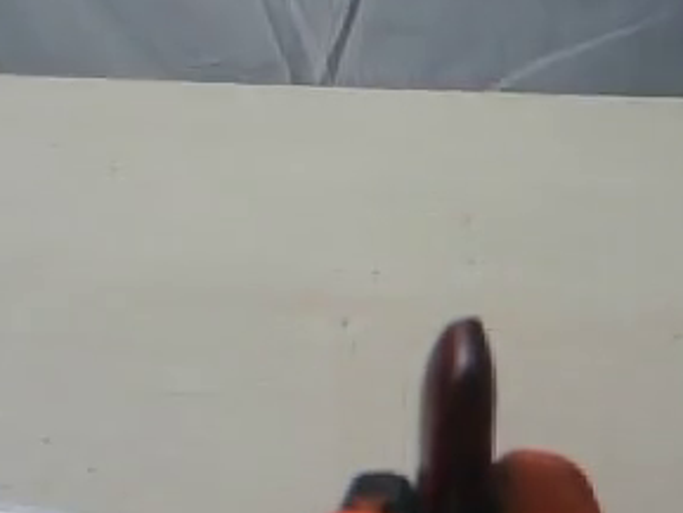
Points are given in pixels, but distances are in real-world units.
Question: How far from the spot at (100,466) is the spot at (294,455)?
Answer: The distance from the spot at (294,455) to the spot at (100,466) is 6.4 centimeters.

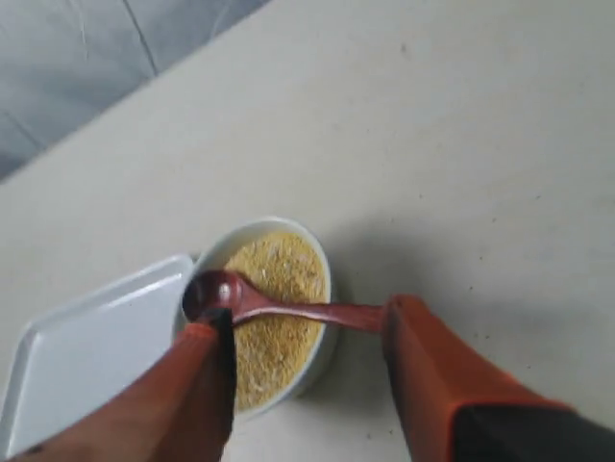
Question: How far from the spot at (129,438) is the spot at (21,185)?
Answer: The distance from the spot at (21,185) to the spot at (129,438) is 76.2 centimeters.

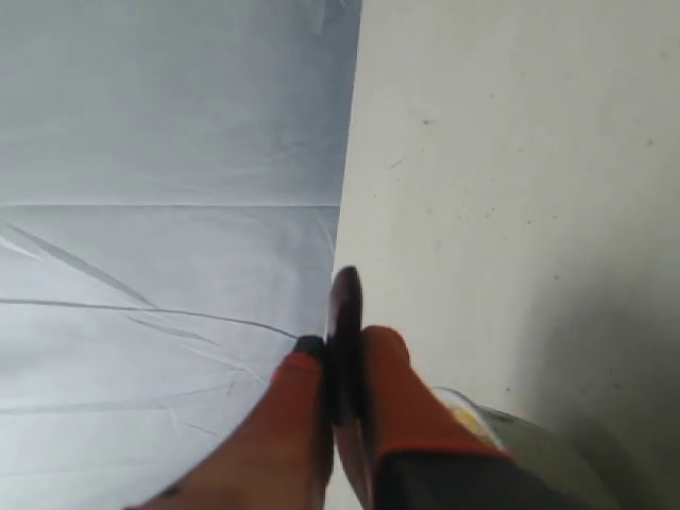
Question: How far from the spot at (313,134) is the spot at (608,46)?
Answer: The distance from the spot at (608,46) to the spot at (313,134) is 44.7 centimeters.

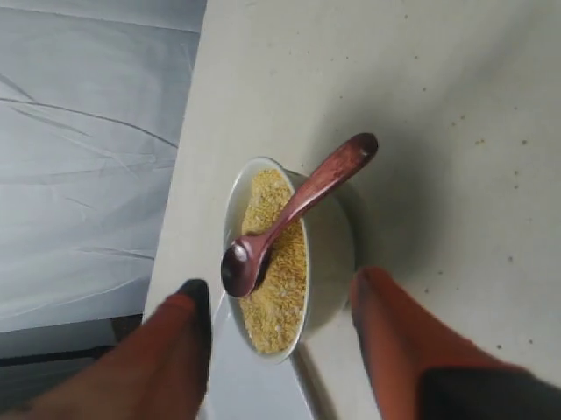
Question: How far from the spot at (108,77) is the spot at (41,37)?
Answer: The distance from the spot at (41,37) to the spot at (108,77) is 10.1 centimeters.

